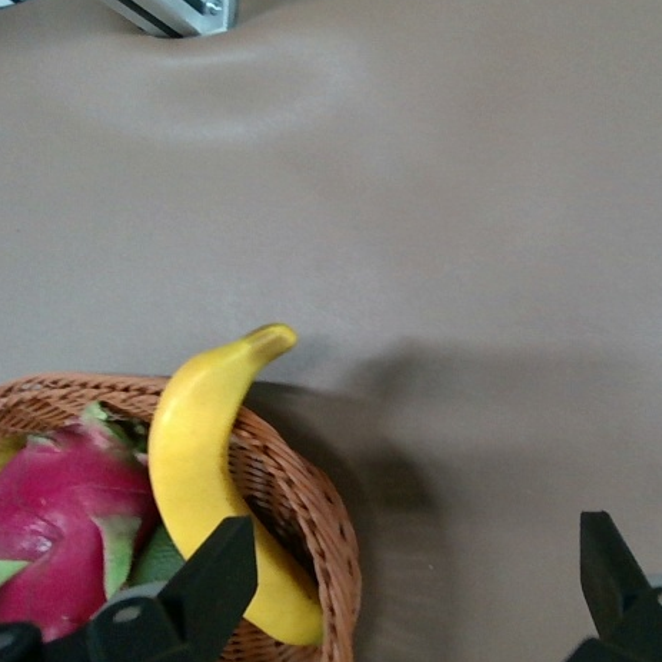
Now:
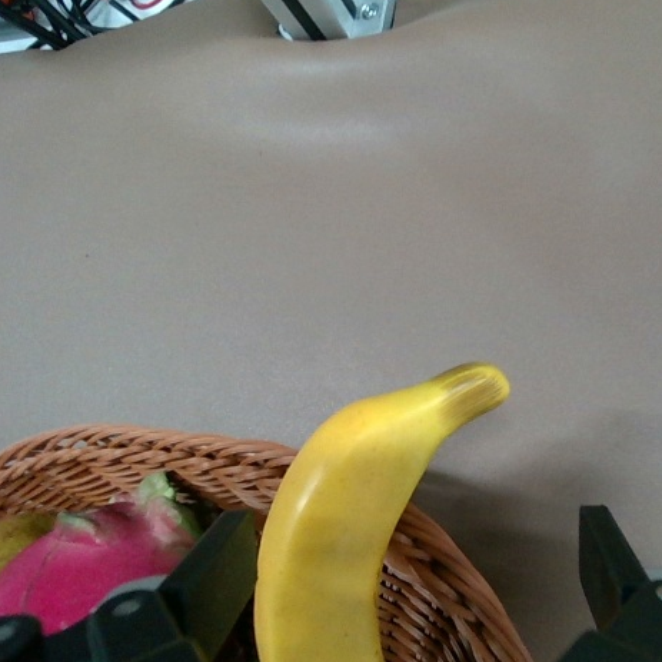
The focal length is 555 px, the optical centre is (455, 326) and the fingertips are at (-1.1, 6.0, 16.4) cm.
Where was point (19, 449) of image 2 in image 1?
out of view
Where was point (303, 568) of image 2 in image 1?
[170, 461]
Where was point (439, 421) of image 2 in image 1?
[248, 363]
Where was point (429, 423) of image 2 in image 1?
[241, 366]
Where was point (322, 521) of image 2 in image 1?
[178, 430]
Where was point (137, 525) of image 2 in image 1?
[83, 438]
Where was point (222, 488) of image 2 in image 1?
[140, 409]
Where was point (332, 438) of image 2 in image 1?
[178, 380]
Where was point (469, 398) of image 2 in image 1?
[266, 347]
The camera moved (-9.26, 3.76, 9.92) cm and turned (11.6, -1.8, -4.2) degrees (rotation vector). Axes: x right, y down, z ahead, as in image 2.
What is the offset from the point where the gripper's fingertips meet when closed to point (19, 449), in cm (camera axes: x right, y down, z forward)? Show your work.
Same point in image 1: out of view, so can't triangulate
Depth ≈ 25.0 cm
Right of the camera ≈ -19.9 cm
Down from the camera ≈ 5.6 cm
From the fingertips = (right, down, depth) - fingertips = (-19.9, 5.6, 25.0) - (-1.1, 6.0, 16.4) = (-18.8, -0.4, 8.6) cm
Between the fingers? no
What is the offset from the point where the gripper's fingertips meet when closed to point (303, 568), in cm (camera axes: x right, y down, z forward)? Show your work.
Same point in image 1: (170, 461)
Lens distortion: small
Corrected for the turn = (170, 461) rotated by (-11.6, 1.8, 4.2) degrees = (159, 562)
Disparity in x = 159 - 303 = -144 px
Pixels from centre = 159 - 455 = -296 px
Depth = (focal length * move right - pixels from centre * move ahead) / disparity = (555 * (-9.26) - (-296) * 9.92) / (-144) = (-5139.3 - (-2936.32)) / (-144) = -2202.98 / (-144) = 15.3 cm
Right of the camera = (x - centre x) * depth / focal length = (303 - 455) * 15.3 / 555 = -4.2 cm
Down from the camera = (y - centre y) * depth / focal length = (568 - 326) * 15.3 / 555 = 6.7 cm
From the fingertips = (right, down, depth) - fingertips = (-4.2, 6.7, 15.3) - (-1.1, 6.0, 16.4) = (-3.1, 0.7, -1.1) cm
Between the fingers? maybe
